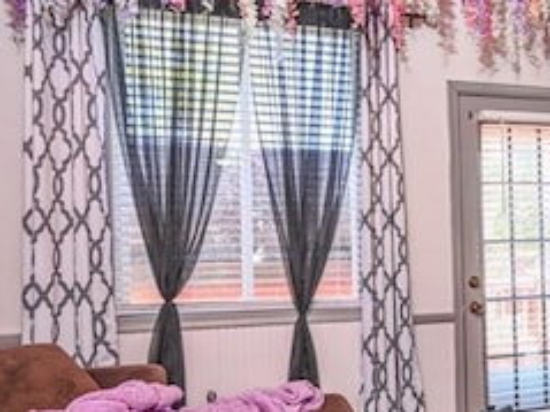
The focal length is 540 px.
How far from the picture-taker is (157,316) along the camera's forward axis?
2957mm

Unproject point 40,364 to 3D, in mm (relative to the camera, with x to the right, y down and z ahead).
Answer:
(-862, 646, 2433)

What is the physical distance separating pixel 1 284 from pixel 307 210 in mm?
1465

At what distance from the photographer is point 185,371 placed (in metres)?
2.94

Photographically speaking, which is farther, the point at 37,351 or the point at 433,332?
the point at 433,332

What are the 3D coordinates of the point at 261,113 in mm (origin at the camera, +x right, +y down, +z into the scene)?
(-15, -472, 3057)

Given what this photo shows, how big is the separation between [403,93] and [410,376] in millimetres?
1599

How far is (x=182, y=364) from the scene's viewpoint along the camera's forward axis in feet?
9.53

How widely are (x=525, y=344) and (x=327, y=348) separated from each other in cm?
121

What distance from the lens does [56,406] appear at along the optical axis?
7.59 feet

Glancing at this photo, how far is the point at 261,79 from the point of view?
121 inches

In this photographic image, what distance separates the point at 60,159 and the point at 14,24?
69 centimetres

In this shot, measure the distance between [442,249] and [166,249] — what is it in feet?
4.81

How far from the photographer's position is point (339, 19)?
303 centimetres

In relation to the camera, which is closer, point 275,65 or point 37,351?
point 37,351

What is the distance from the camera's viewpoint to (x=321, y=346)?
9.76ft

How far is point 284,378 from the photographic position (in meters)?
2.94

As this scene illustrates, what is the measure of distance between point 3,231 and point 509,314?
268 cm

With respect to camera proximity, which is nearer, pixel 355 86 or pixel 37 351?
pixel 37 351

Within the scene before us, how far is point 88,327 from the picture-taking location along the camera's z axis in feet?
9.46

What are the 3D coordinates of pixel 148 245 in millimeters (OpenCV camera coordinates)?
(-559, 213, 2957)
